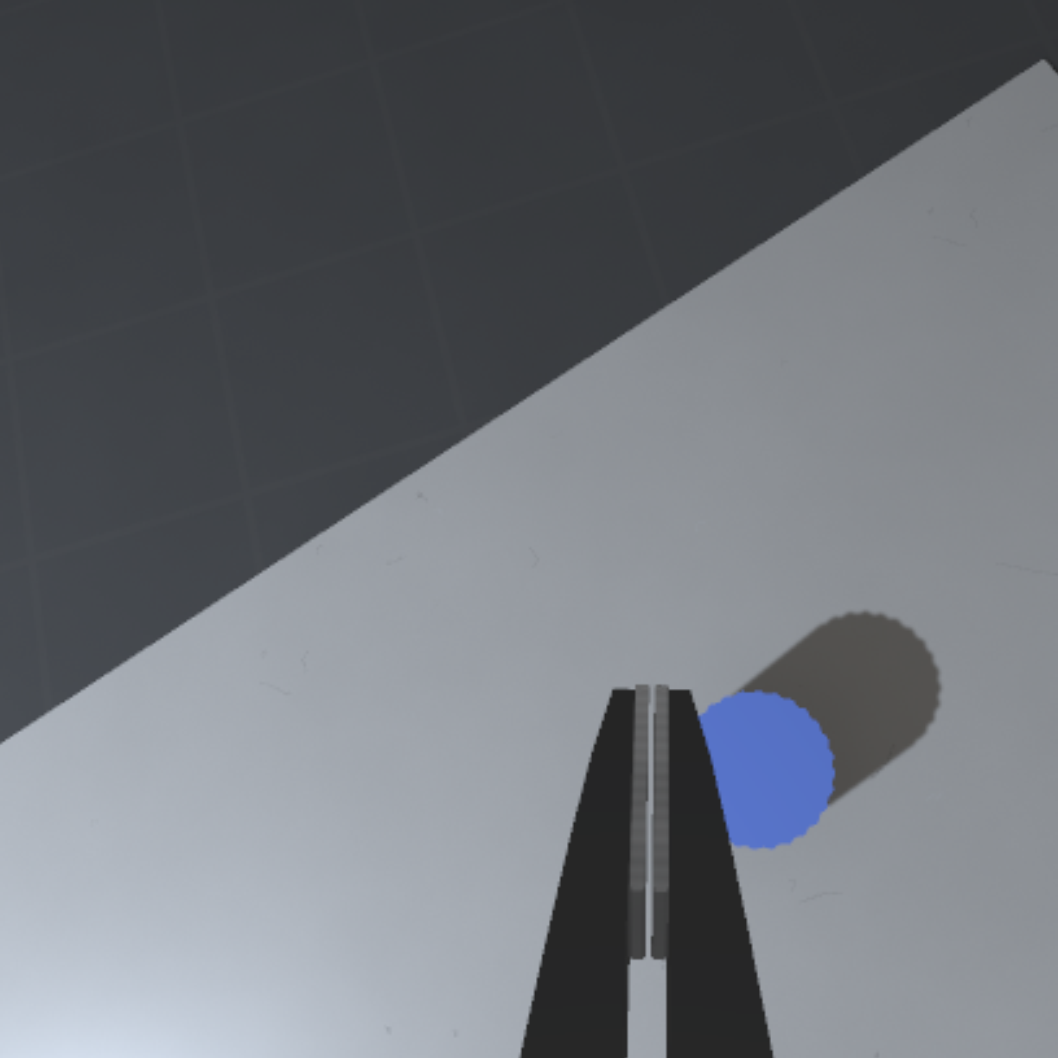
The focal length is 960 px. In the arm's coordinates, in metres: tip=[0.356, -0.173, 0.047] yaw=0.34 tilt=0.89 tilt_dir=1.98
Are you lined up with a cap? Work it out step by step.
Cap: at (768, 768)
Going straight down, the gripper lands at: (678, 738)
Offset right in the image: about 0.021 m
Offset up in the image: about -0.007 m
Image right, in the arm's axes = (cos(yaw), sin(yaw)) = (cos(0.34), sin(0.34)) = (0.943, 0.333)
Image up, in the arm's axes = (-sin(yaw), cos(yaw)) = (-0.333, 0.943)
Move = offset right * image right + offset up * image up = 0.021 * (0.943, 0.333) + (-0.007) * (-0.333, 0.943) = (0.022, 0.000) m
New position = tip + move = (0.356, -0.173) + (0.022, 0.000) = (0.378, -0.173) m
Distance to move = sqrt(0.022^2 + 0.000^2) = 0.022 m
Lined up (within 0.02 m)? 0.022 >= 0.02, so no
